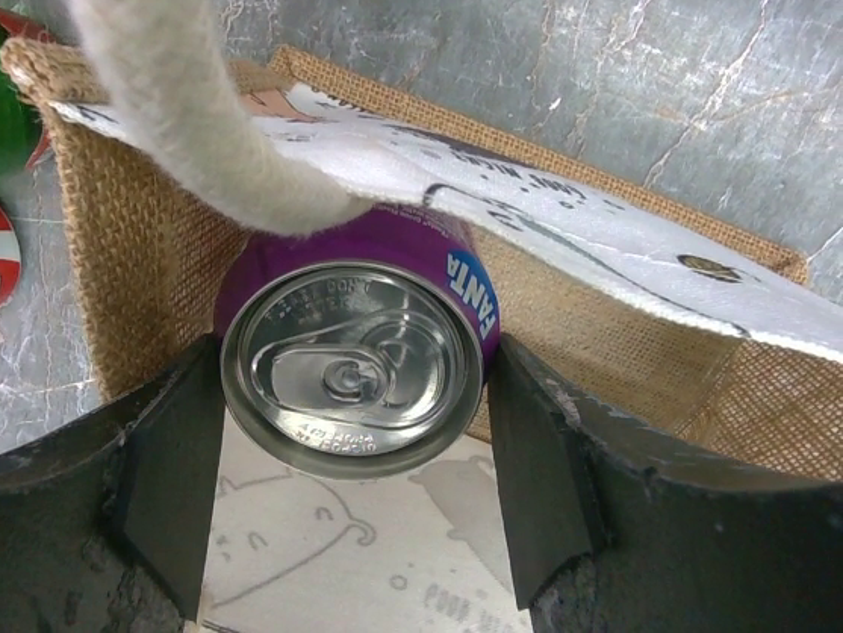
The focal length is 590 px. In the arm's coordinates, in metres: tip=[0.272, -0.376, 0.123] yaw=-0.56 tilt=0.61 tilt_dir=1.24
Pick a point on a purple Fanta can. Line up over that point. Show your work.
Purple Fanta can: pixel (360, 329)
Going straight down, the gripper lands at: (358, 344)
Error right in the picture ~ 0.005 m
Error up in the picture ~ 0.013 m
Picture right, in the arm's axes = (cos(yaw), sin(yaw)) = (cos(-0.56), sin(-0.56)) = (0.847, -0.531)
Picture up, in the arm's axes = (-sin(yaw), cos(yaw)) = (0.531, 0.847)
Move = error right * picture right + error up * picture up = 0.005 * (0.847, -0.531) + 0.013 * (0.531, 0.847) = (0.011, 0.008) m
Goal = tip + move = (0.272, -0.376) + (0.011, 0.008) = (0.283, -0.368) m
Length of the move = sqrt(0.011**2 + 0.008**2) = 0.014 m
Lined up to begin with (within 0.02 m)? 0.014 < 0.02, so yes
